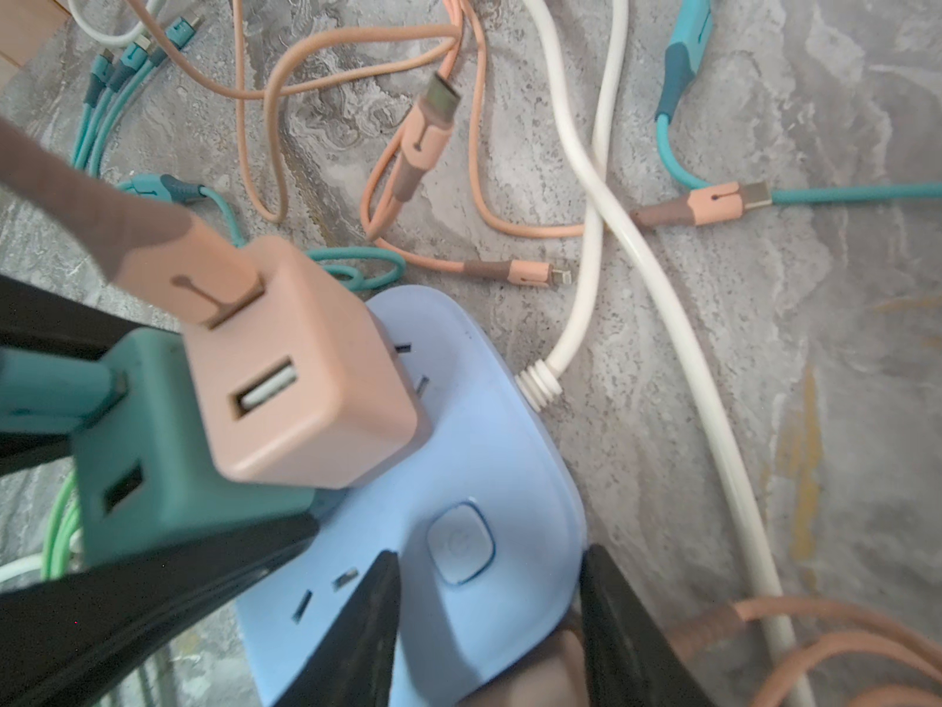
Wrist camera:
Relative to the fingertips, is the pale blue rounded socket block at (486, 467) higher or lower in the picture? Higher.
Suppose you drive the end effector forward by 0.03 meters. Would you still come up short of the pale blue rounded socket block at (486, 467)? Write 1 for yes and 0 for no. 0
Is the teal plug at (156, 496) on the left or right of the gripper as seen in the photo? Left.
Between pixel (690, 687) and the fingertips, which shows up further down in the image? Pixel (690, 687).
